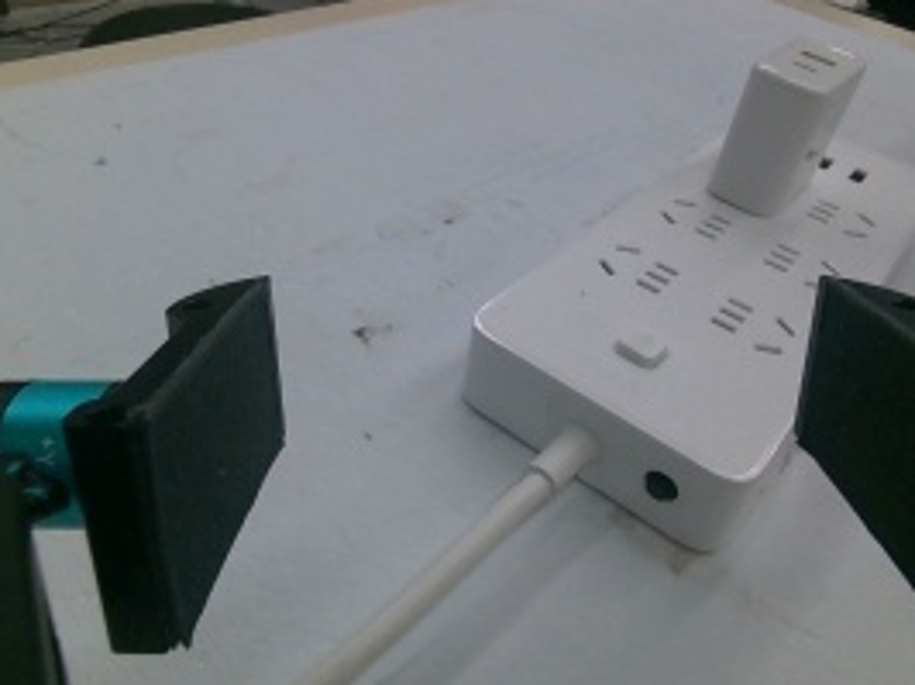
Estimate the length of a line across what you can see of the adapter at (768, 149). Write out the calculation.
Physical span ≈ 6.1 cm
Endpoints: (739, 209), (821, 46)
Span in pixels = √((821 − 739)² + (209 − 46)²) = 182 px
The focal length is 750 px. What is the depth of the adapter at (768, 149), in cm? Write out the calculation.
Distance = focal length × physical span ÷ span in pixels = 750 × 6.1 ÷ 182 = 25.1 cm
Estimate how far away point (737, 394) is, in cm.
19.7
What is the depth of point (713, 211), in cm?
26.9
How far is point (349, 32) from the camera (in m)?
0.452
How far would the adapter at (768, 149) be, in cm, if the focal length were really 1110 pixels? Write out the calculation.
Distance = focal length × physical span ÷ span in pixels = 1110 × 6.1 ÷ 182 = 37.2 cm
